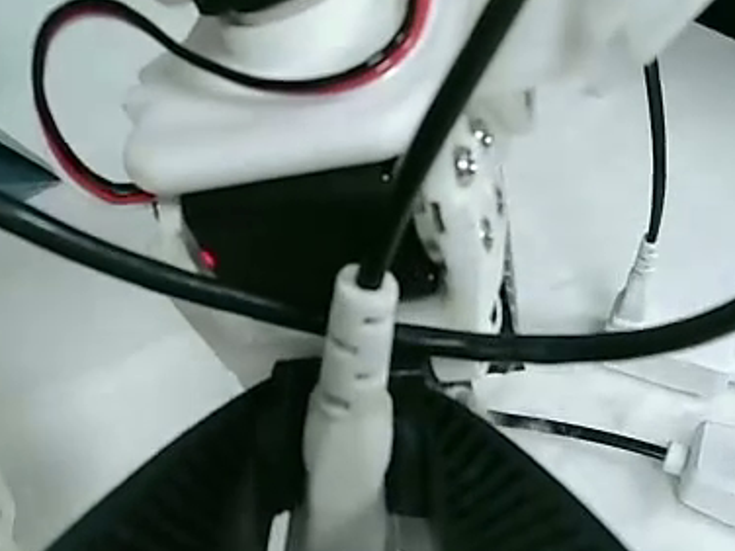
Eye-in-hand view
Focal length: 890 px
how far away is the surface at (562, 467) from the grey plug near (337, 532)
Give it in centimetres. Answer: 17.1 cm
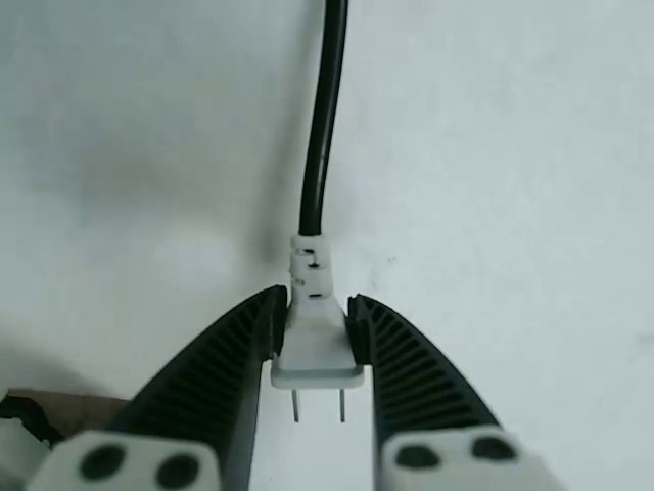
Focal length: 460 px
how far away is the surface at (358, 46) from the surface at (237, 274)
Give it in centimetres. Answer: 7.8 cm
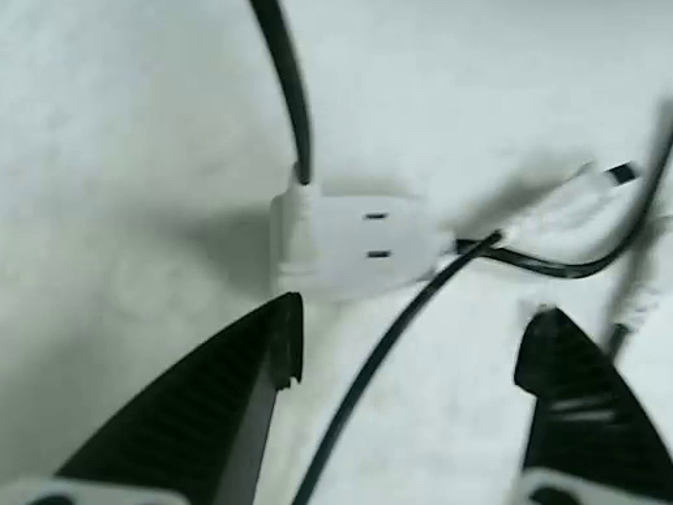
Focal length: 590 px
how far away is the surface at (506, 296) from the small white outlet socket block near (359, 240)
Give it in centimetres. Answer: 6.0 cm
